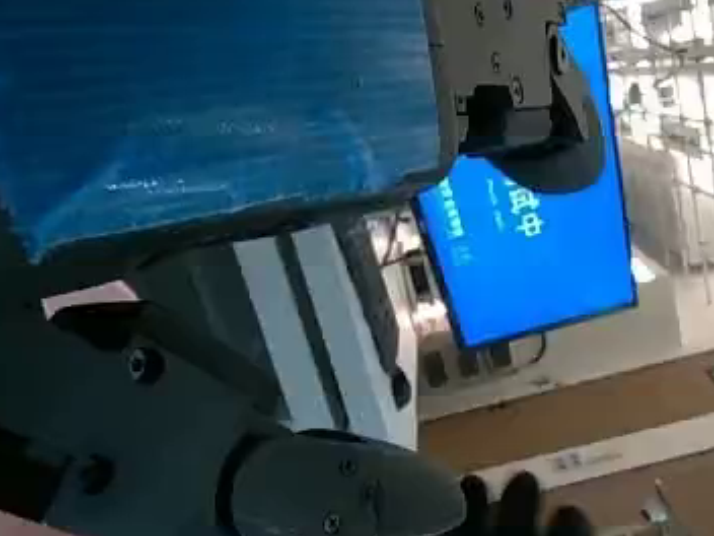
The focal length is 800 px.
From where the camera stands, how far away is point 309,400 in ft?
4.057

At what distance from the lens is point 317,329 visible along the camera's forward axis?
1218 millimetres

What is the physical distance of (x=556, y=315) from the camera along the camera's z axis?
1.495 m

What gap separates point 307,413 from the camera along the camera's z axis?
4.067ft

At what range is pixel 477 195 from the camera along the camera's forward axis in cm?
139.5

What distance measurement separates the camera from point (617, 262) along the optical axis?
1440 mm
